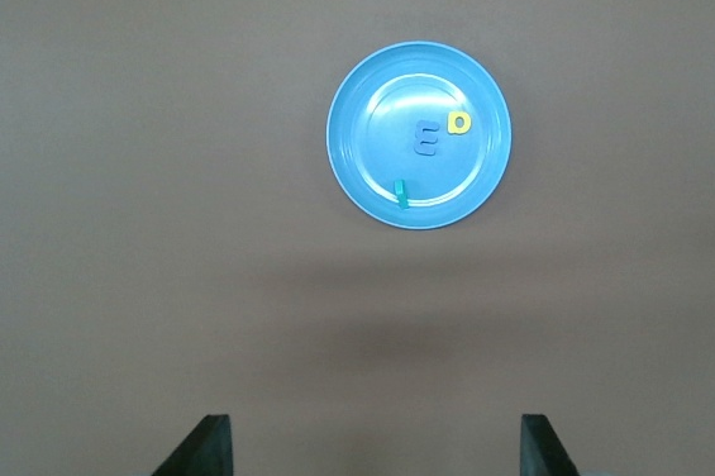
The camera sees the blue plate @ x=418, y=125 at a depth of 21.2 in.
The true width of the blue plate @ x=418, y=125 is 7.7 in.
